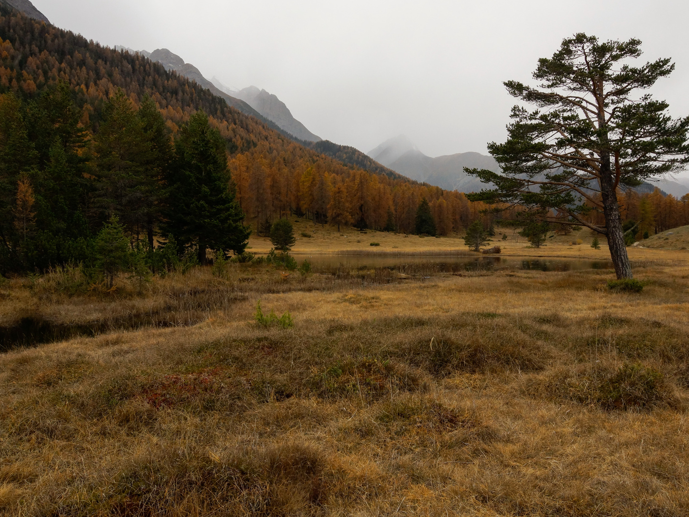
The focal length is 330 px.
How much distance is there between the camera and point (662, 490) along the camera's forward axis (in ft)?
9.02

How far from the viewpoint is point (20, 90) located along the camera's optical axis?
2909 inches

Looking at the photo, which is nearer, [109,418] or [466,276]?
[109,418]

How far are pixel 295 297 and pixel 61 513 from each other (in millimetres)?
13009

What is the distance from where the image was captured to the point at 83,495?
108 inches

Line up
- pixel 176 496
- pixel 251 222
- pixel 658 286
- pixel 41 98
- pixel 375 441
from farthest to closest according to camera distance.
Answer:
pixel 251 222 > pixel 41 98 > pixel 658 286 > pixel 375 441 > pixel 176 496

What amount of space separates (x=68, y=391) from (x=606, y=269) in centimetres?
3273

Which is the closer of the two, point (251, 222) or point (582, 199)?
point (582, 199)

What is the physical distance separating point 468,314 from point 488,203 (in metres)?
9.80

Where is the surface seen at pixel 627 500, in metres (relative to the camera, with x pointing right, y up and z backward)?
(2.41, -2.07, -2.72)

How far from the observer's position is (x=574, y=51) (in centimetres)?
1515

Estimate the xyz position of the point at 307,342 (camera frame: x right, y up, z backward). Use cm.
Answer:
(-84, -191, -740)

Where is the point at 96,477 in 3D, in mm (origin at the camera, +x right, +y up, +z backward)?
(-2261, -2004, -3040)

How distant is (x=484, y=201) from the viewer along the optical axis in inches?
675

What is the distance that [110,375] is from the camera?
5.72m

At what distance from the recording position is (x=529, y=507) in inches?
105

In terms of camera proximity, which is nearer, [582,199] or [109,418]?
[109,418]

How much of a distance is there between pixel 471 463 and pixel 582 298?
43.0 feet

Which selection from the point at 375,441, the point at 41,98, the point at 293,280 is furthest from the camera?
the point at 41,98

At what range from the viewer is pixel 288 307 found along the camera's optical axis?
13.5 metres

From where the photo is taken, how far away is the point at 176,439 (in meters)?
3.70

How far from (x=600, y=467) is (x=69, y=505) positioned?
15.8 ft

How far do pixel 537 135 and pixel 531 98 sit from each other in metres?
2.31
